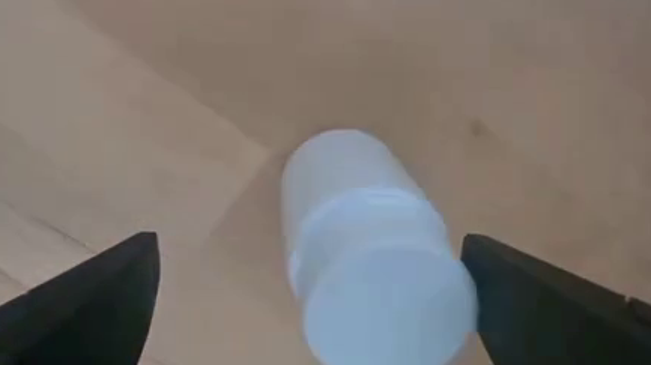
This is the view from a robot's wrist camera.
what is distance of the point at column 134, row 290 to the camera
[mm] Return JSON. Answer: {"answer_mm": 88}
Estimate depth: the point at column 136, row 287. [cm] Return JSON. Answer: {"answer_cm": 8.9}
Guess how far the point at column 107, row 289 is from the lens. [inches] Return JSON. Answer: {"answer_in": 3.1}
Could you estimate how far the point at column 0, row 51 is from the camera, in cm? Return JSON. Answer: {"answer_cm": 13.8}
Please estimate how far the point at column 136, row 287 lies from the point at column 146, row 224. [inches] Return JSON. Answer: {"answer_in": 3.2}
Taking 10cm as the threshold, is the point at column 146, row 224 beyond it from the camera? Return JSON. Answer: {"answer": true}
